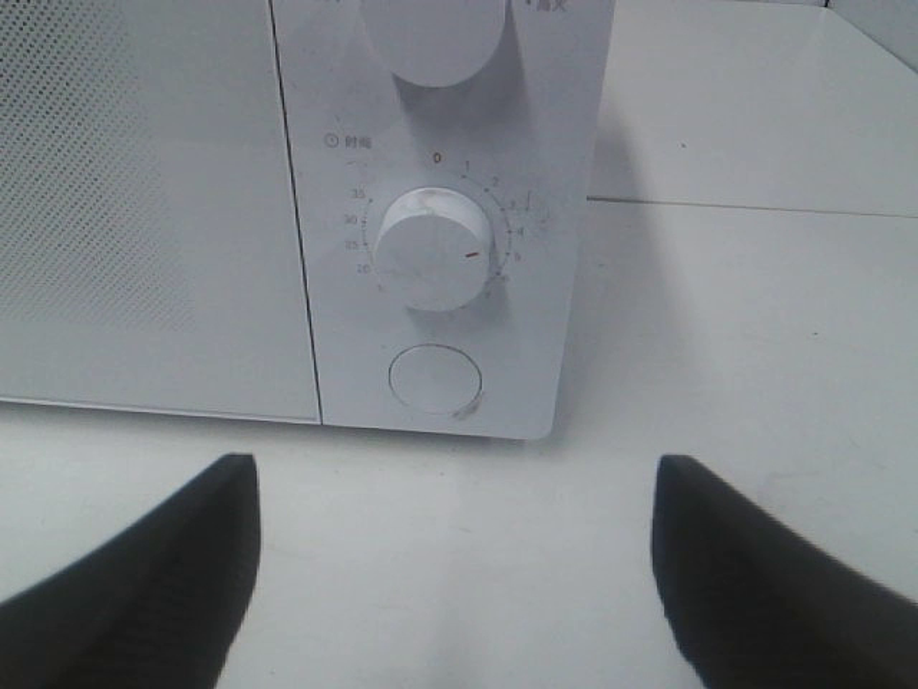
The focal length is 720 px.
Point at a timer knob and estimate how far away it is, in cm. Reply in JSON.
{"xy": [433, 249], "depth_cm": 22.1}
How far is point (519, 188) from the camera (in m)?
0.225
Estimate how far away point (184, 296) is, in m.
0.263
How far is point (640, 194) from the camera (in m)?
0.516
